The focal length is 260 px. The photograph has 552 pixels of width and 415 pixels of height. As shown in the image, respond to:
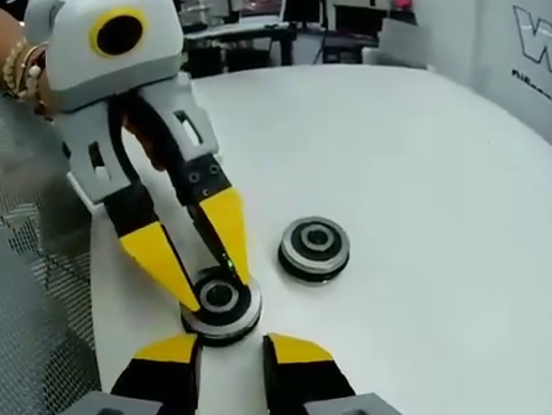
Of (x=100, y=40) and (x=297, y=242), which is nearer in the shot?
(x=100, y=40)

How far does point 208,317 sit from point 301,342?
1.87 inches

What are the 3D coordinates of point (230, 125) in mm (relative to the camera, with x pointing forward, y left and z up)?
(306, 54, 100)

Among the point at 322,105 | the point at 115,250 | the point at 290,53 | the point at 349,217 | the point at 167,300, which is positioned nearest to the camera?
the point at 167,300

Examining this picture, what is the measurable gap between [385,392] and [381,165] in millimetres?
203

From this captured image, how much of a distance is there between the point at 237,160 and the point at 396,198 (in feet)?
0.498

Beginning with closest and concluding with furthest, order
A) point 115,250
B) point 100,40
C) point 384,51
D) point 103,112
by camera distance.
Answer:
point 100,40 → point 103,112 → point 115,250 → point 384,51

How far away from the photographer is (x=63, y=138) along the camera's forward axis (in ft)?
0.324

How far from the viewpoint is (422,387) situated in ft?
0.330

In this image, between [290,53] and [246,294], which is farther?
[290,53]

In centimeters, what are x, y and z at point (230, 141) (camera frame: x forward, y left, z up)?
(27.4, 4.8, 7.1)

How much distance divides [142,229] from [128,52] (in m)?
0.086

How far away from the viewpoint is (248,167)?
0.237 metres

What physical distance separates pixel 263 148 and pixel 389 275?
0.570ft

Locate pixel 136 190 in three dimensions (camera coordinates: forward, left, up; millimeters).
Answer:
(109, 64, 8)

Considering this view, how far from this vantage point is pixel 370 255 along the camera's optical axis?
16.7 cm

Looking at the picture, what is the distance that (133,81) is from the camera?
0.369 ft

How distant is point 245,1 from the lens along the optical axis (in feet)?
2.218

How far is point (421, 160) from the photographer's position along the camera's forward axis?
0.260 m

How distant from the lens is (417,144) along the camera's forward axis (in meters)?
0.287

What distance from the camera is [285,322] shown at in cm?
13.3

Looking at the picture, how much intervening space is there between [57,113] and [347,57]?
1.974 meters

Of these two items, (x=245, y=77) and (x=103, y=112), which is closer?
(x=103, y=112)
